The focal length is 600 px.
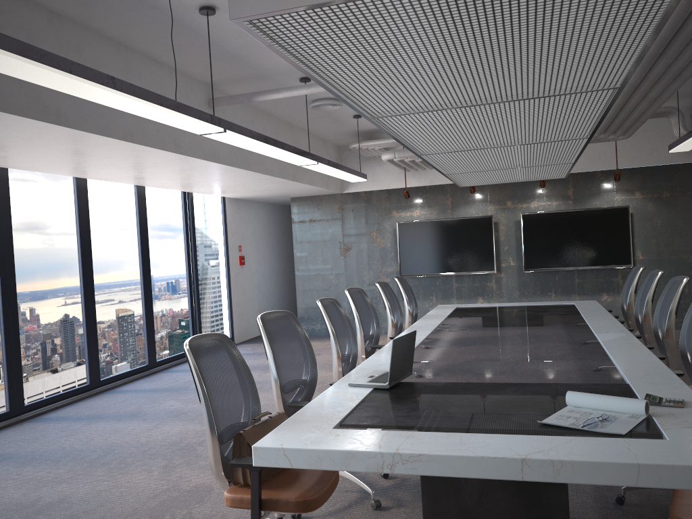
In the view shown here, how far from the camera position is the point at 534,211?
383 inches

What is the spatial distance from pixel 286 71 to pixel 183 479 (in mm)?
3890

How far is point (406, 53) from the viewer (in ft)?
7.78

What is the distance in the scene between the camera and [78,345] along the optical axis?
6.98 meters

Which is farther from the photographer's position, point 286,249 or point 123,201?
point 286,249

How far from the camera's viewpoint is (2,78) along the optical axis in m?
3.78

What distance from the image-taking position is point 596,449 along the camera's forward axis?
2239 millimetres

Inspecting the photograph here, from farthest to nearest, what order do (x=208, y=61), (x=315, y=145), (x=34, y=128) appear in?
(x=315, y=145) > (x=208, y=61) > (x=34, y=128)

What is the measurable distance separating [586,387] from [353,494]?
1.60m

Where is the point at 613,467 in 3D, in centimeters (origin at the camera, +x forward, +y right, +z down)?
(211, 94, 73)

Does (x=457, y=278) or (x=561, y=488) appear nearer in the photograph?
(x=561, y=488)

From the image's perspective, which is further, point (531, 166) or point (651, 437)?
point (531, 166)

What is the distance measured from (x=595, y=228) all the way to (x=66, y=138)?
768 centimetres

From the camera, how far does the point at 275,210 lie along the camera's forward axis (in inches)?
489

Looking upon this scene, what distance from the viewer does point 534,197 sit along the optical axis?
383 inches

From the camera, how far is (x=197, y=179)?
7.60m

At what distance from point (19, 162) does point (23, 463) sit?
2.71 meters

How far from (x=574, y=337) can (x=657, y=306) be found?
3.21ft

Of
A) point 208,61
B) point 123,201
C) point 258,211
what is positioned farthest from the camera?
point 258,211

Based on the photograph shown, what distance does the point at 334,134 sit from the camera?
31.0 feet

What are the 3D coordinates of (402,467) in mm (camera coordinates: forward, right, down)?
(2335, 220, 812)

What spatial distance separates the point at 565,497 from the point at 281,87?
17.1 feet

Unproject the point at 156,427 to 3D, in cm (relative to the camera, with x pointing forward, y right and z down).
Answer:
(557, -176, 156)
